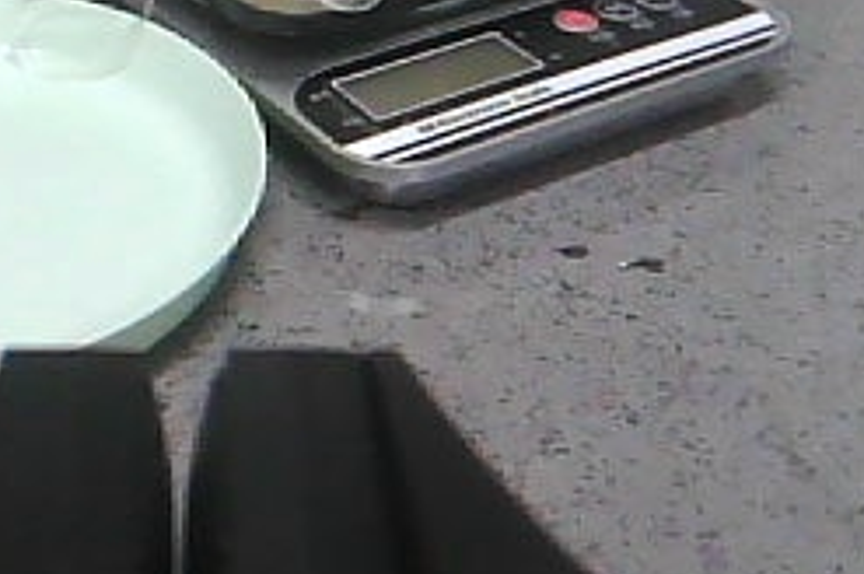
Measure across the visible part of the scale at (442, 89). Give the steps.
Real size ≈ 14.7 cm
Edges: (252, 96), (784, 42)
Apparent size = sqrt((784 - 252)^2 + (96 - 42)^2) = 535 px
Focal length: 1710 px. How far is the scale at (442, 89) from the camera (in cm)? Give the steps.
Distance from the camera = focal length * real size / apparent size = 1710 * 14.7 / 535 = 47.0 cm
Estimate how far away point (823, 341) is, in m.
0.379
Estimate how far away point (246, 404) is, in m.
0.109
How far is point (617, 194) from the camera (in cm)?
43.3
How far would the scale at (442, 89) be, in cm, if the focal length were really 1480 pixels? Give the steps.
Distance from the camera = focal length * real size / apparent size = 1480 * 14.7 / 535 = 40.7 cm
